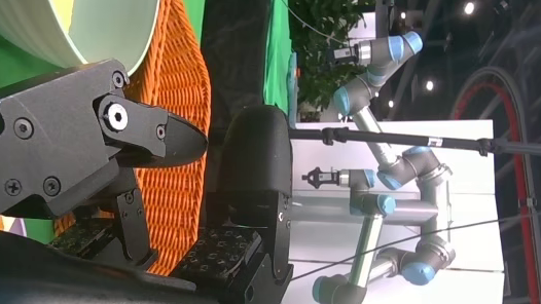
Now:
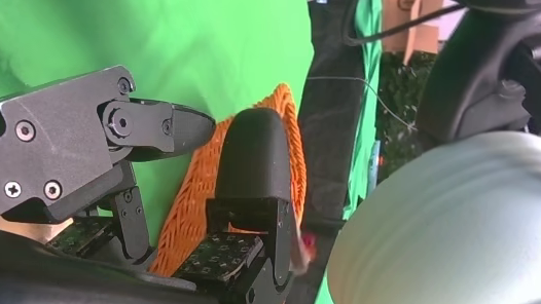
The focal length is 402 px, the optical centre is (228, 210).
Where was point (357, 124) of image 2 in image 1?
[267, 33]
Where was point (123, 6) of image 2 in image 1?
out of view
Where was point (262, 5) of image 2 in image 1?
out of view
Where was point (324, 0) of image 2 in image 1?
out of view
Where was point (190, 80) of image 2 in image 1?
out of view
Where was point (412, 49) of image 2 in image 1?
out of view
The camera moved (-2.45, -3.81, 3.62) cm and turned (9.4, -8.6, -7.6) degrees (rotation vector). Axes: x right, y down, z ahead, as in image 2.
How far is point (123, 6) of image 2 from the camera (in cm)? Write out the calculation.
In image 1: out of view, so can't triangulate
Depth by eye ≈ 27.3 cm
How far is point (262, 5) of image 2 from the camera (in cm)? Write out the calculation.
In image 1: out of view, so can't triangulate
Depth by eye ≈ 52.9 cm
